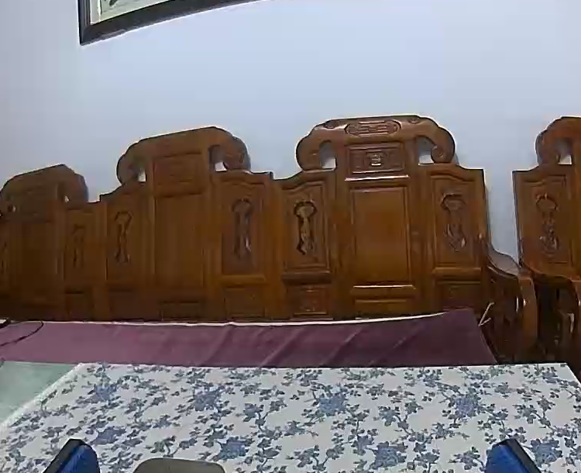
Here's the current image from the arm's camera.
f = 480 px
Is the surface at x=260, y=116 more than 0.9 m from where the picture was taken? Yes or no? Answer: Yes
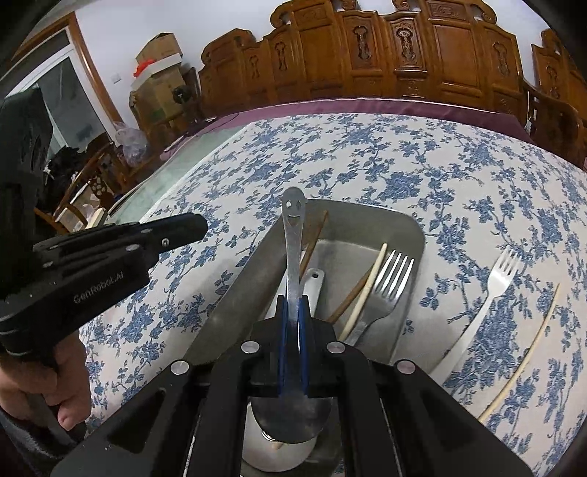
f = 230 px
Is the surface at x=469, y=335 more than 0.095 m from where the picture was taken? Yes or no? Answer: Yes
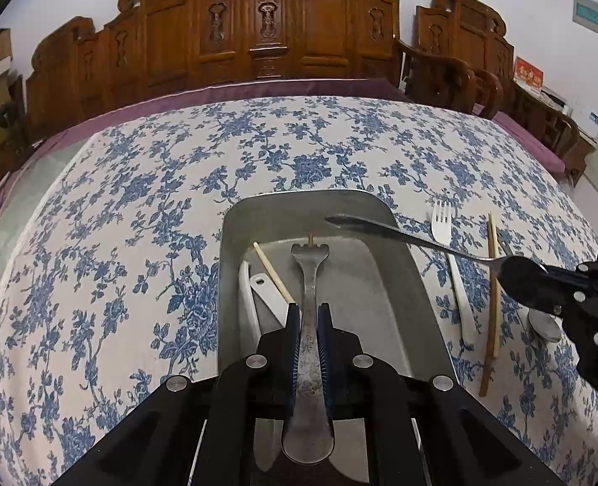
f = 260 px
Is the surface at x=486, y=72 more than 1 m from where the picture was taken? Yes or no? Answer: No
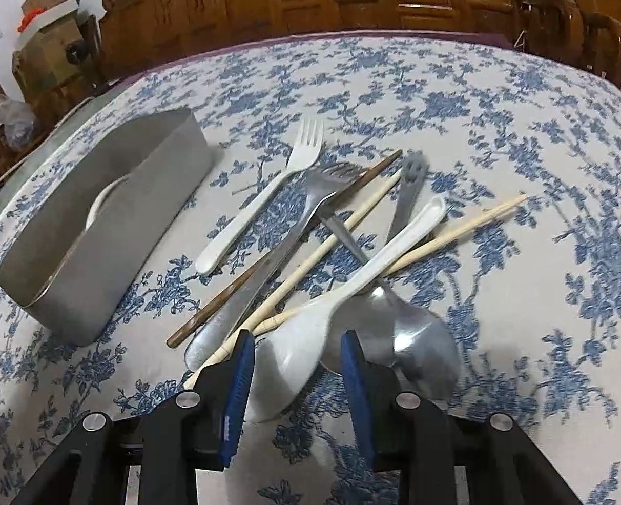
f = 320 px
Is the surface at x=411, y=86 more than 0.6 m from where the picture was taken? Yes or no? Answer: No
